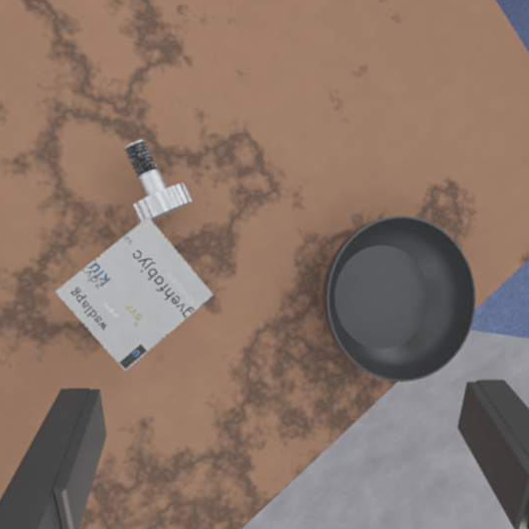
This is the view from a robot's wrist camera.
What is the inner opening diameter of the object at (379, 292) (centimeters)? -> 14.2
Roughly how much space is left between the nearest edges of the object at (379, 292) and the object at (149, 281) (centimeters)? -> 11.9
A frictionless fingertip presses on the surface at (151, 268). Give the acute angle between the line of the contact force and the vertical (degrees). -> 0
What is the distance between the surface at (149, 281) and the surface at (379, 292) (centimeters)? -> 27.1
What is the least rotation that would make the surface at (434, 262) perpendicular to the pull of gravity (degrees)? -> 44
